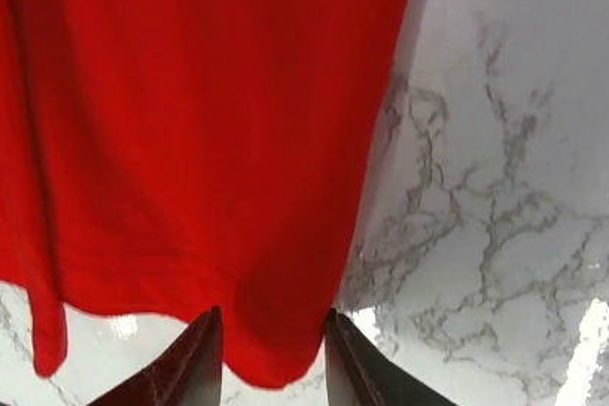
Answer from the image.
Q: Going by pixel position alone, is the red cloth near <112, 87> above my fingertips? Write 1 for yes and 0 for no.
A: 1
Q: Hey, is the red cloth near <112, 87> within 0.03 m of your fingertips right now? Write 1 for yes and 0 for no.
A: 0
